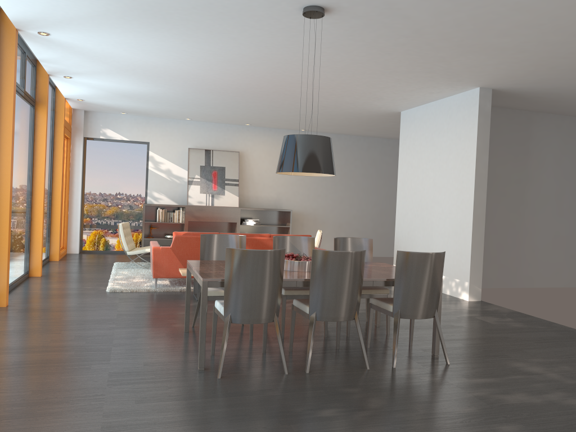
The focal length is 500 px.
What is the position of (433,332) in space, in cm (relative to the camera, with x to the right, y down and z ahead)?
(132, 109, 451)

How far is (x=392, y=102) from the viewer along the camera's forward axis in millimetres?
8659

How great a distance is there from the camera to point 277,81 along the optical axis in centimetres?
754

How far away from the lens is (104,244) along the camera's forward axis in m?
11.3

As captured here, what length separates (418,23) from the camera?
4.91 metres

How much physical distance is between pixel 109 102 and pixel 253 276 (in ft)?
24.4

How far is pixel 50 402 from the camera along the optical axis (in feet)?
10.3

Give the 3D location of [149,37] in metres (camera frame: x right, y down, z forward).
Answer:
(-1.59, -1.99, 5.71)

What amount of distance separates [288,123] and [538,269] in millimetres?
5967

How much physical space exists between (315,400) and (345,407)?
8.5 inches

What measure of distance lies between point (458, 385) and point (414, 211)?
531 cm

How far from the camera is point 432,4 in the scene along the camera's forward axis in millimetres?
4426

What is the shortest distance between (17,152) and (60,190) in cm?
293

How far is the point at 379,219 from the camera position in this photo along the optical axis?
1325cm

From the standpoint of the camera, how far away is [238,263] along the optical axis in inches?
148

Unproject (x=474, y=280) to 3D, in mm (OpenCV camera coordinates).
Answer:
(2758, 1017, 7377)

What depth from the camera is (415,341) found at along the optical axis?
5.00m

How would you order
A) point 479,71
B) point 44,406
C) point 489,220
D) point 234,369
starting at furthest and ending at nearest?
point 489,220 → point 479,71 → point 234,369 → point 44,406

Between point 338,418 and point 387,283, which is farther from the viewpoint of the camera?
point 387,283

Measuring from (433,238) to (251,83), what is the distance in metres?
3.88

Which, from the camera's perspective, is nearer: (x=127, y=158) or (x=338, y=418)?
(x=338, y=418)

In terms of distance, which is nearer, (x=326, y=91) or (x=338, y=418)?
(x=338, y=418)

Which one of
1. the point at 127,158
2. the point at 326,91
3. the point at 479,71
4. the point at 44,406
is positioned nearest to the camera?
the point at 44,406
